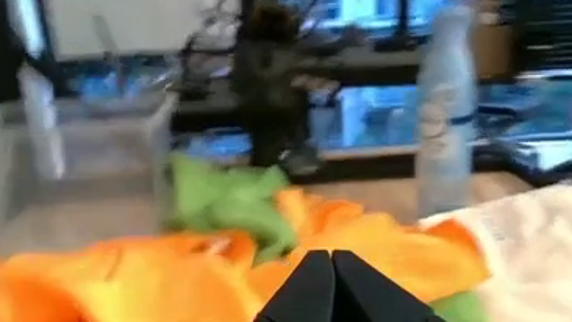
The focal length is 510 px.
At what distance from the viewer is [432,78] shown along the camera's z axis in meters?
0.559

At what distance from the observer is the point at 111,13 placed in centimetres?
230.6

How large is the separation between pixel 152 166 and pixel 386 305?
645mm

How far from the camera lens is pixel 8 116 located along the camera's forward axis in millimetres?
724

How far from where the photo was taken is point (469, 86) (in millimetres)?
556

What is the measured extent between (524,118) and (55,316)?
3.763m

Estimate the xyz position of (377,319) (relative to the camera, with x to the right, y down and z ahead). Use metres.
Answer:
(0.013, 0.023, 0.072)

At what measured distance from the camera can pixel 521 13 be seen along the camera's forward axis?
236.5cm

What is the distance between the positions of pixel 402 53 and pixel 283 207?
760mm

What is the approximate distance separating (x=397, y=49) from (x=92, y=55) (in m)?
1.597

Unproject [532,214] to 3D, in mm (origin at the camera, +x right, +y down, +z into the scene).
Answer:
(238, 52, 485)

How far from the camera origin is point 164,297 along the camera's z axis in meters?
0.389

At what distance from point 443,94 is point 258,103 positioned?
0.290 meters

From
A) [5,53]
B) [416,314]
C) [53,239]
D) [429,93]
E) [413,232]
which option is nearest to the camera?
[416,314]

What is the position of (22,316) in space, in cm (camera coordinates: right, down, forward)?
(-17.2, 10.1, 32.4)

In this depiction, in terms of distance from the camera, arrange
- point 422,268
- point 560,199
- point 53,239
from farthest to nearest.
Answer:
point 53,239, point 560,199, point 422,268

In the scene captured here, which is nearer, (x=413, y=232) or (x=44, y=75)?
(x=413, y=232)

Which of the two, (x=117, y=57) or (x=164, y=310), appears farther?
(x=117, y=57)

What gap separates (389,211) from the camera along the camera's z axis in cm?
65.5

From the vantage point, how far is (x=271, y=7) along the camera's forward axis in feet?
1.968

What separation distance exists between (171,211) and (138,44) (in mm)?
1895

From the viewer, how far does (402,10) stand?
5.407ft

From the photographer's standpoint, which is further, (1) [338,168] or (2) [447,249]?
(1) [338,168]
